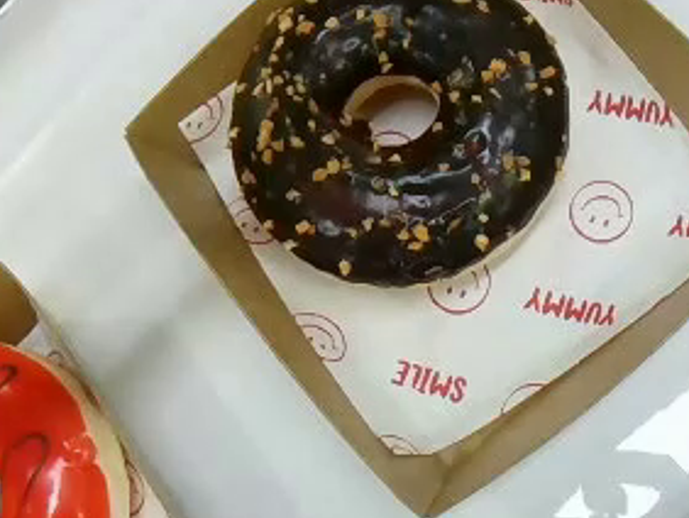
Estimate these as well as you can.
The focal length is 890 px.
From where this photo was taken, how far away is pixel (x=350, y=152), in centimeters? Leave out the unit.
22.6
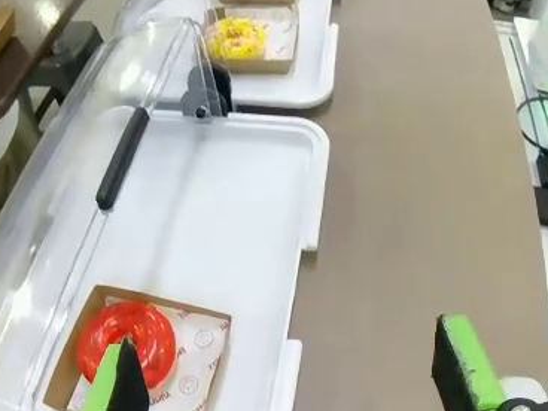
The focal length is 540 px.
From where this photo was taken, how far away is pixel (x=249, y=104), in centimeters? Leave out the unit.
68.0
